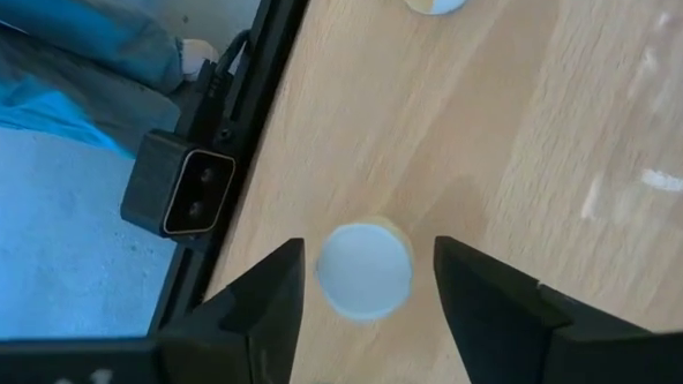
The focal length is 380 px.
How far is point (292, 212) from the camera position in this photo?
170 millimetres

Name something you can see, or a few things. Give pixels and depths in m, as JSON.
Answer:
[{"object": "pale-capped bottle", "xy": [365, 271], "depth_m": 0.103}]

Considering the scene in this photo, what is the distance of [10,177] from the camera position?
4.099ft

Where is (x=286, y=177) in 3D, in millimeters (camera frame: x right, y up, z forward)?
(-25, 7, 170)

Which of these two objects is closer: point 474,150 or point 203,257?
point 474,150

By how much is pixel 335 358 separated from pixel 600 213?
0.13 m

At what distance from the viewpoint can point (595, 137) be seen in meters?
0.15

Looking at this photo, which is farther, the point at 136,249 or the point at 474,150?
the point at 136,249

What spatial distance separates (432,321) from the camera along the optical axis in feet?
0.53

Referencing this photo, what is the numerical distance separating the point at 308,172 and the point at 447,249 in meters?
0.09

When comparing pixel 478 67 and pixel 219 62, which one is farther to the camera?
pixel 219 62

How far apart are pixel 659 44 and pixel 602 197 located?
0.06 m

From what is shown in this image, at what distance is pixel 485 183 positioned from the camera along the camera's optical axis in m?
0.16

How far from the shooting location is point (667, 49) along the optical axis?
0.15 meters

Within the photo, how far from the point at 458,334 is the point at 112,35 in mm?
911

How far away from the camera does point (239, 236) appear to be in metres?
0.17

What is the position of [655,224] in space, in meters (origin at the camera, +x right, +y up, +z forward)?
(0.124, -0.013, 0.147)

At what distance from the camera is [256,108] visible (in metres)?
0.21
